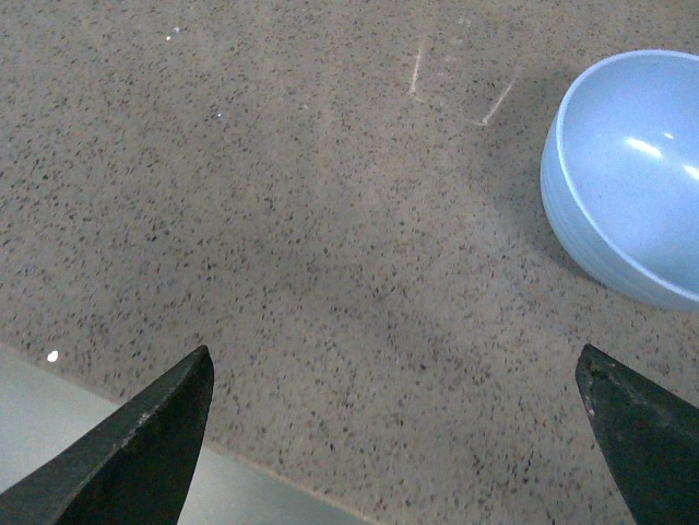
Input: For alignment with the blue bowl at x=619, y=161, would you move the gripper left or right?
Output: right
Input: Looking down the gripper's axis, how far ahead of the tips is the blue bowl?
Output: 0.177 m
